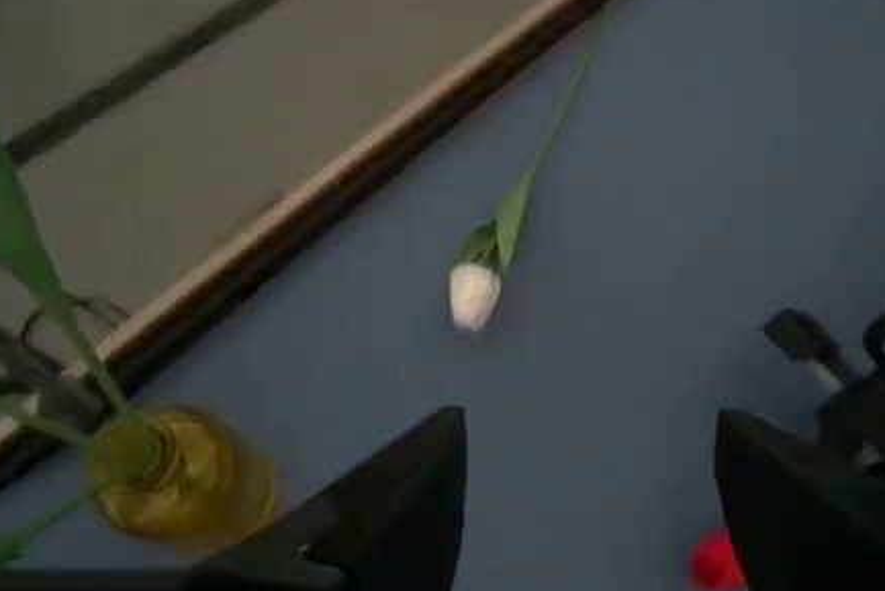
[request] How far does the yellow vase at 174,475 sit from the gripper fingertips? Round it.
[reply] 0.25 m.
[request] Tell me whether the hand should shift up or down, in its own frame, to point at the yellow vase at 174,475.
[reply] Down.
